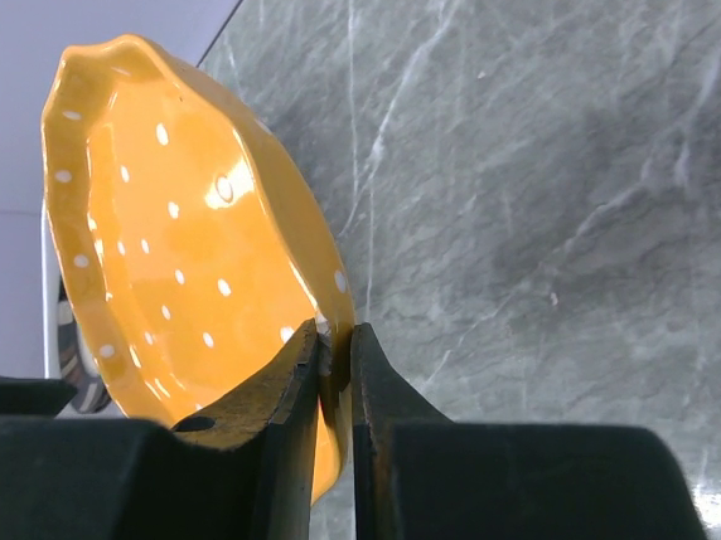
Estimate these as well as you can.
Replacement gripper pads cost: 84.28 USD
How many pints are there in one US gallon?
8 pints
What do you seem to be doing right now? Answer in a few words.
Gripping and holding up a dish
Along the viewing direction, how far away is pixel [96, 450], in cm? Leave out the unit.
3.2
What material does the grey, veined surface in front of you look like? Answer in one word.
Marble
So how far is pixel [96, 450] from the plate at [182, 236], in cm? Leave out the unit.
18.2
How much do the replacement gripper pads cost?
84.28 USD
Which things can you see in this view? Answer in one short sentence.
I can see a yellow-orange dish with white dots, black gripper fingers, a grey veined surface and part of a white and dark object behind the dish.
